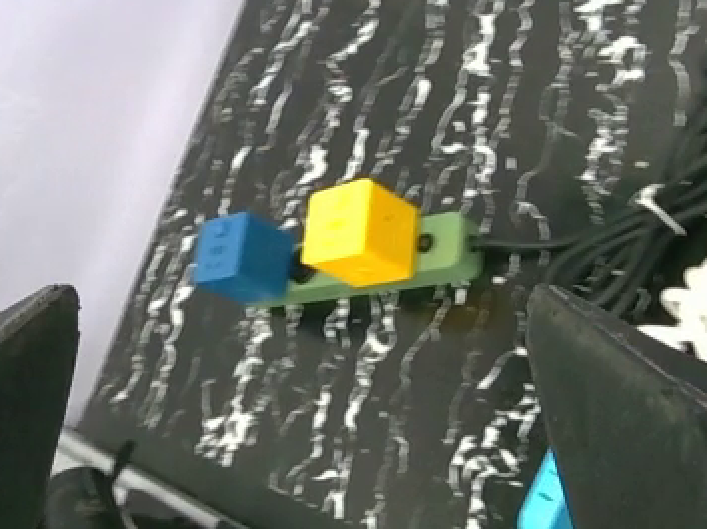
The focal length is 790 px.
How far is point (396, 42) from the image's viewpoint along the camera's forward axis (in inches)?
29.28

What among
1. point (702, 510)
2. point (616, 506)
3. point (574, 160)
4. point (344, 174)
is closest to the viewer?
point (702, 510)

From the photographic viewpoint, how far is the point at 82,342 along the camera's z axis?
3.016ft

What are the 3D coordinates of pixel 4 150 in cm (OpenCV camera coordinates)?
(-38.5, -12.5, 83.5)

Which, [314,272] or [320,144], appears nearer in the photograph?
[314,272]

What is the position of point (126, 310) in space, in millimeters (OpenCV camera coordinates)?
(-260, 52, 888)

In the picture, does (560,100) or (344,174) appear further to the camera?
(344,174)

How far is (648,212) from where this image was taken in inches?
19.40

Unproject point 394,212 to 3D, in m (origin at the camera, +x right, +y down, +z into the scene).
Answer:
(0.030, -0.039, 0.582)

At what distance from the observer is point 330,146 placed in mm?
755

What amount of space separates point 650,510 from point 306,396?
0.567 meters

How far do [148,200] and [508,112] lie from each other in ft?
1.624

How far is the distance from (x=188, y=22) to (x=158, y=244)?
0.995 ft

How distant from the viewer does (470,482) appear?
0.536 metres

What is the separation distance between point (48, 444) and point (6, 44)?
31.87 inches

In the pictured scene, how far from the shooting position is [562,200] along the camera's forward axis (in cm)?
56.5

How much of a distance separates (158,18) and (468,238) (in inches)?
22.55

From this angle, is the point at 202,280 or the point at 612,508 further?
the point at 202,280

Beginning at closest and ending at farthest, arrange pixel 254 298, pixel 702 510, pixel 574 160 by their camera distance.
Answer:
pixel 702 510
pixel 574 160
pixel 254 298

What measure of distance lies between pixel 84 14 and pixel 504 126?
0.538 metres

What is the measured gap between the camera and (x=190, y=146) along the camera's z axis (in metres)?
0.922

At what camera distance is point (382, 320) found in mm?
635

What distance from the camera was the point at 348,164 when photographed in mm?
727
